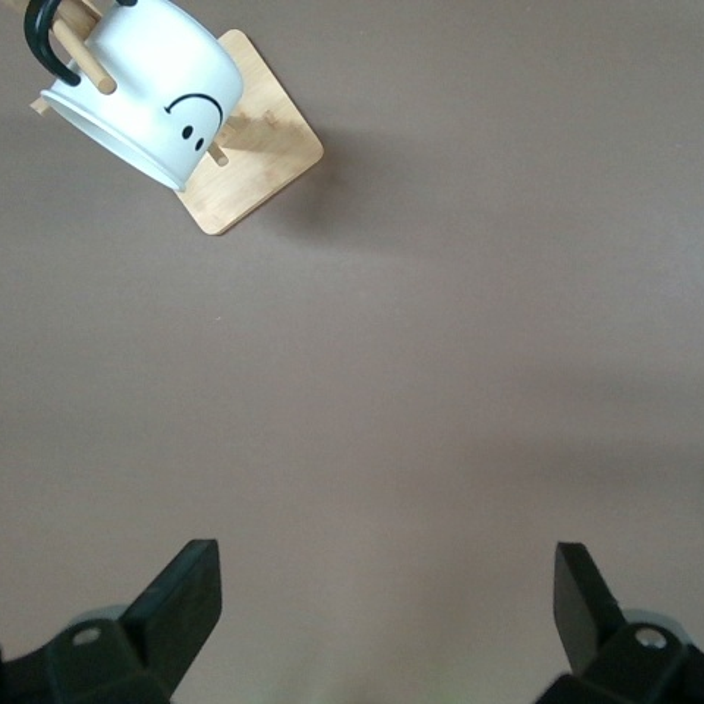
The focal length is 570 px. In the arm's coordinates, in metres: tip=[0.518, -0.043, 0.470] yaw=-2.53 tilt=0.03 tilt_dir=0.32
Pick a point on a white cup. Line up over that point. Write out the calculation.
White cup: at (178, 79)
Going straight down, the gripper lands at: (428, 380)
Error right in the picture ≈ -0.142 m
Error up in the picture ≈ 0.221 m
Picture right, in the arm's axes = (cos(yaw), sin(yaw)) = (cos(-2.53), sin(-2.53)) = (-0.819, -0.574)
Picture up, in the arm's axes = (-sin(yaw), cos(yaw)) = (0.574, -0.819)
Move = error right × picture right + error up × picture up = -0.142 × (-0.819, -0.574) + 0.221 × (0.574, -0.819) = (0.243, -0.099) m
Target = tip + move = (0.518, -0.043) + (0.243, -0.099) = (0.761, -0.142) m
Distance to move = √(0.243² + (-0.099)²) = 0.262 m
Already lined up (within 0.02 m)? 0.262 ≥ 0.02, so no
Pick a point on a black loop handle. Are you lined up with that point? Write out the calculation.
Black loop handle: at (34, 25)
Going straight down, the gripper lands at: (428, 380)
Error right in the picture ≈ -0.199 m
Error up in the picture ≈ 0.234 m
Picture right, in the arm's axes = (cos(yaw), sin(yaw)) = (cos(-2.53), sin(-2.53)) = (-0.819, -0.574)
Picture up, in the arm's axes = (-sin(yaw), cos(yaw)) = (0.574, -0.819)
Move = error right × picture right + error up × picture up = -0.199 × (-0.819, -0.574) + 0.234 × (0.574, -0.819) = (0.297, -0.077) m
Target = tip + move = (0.518, -0.043) + (0.297, -0.077) = (0.815, -0.120) m
Distance to move = √(0.297² + (-0.077)²) = 0.307 m
Lined up (within 0.02 m)? 0.307 ≥ 0.02, so no
